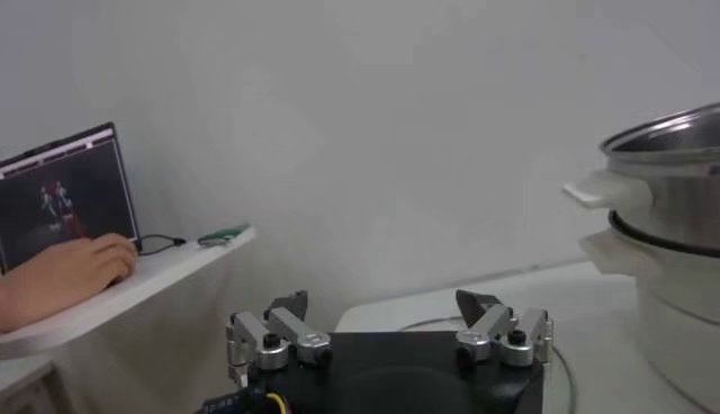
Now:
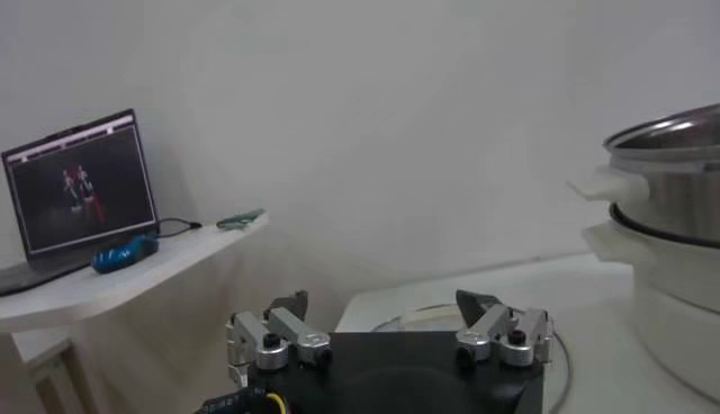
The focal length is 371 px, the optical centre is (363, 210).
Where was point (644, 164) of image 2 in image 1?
[644, 168]
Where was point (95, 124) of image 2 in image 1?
[73, 138]
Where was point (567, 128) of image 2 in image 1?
[560, 132]
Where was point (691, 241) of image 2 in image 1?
[699, 251]
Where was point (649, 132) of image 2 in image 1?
[648, 133]
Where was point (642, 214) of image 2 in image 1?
[645, 221]
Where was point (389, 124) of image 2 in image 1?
[377, 132]
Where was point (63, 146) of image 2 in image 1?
[41, 162]
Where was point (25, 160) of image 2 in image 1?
[2, 177]
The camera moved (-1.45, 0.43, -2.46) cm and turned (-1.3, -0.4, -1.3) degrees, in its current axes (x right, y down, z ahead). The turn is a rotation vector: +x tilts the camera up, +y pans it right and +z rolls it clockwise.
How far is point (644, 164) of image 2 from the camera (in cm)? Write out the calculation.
Match in image 1: (644, 168)
Lens distortion: small
With the camera's turn undone = (644, 168) rotated by (1.3, 0.4, 1.3) degrees = (650, 166)
Parallax in x = 650 − 644 = 6 px, too small to triangulate
Depth by eye ≈ 29.5 cm
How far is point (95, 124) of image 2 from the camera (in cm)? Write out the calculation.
Match in image 1: (73, 138)
Lens distortion: small
With the camera's turn undone = (73, 138) rotated by (1.3, 0.4, 1.3) degrees = (78, 123)
Parallax in x = 78 − 95 = -17 px
Pixels from centre = 78 − 363 = -285 px
Depth = (focal length × move right − pixels from centre × move ahead) / parallax = (371 × (-1.45) − (-285) × (-2.46)) / (-17) = (-537.95 − 701.1) / (-17) = -1239.05 / (-17) = 72.9 cm
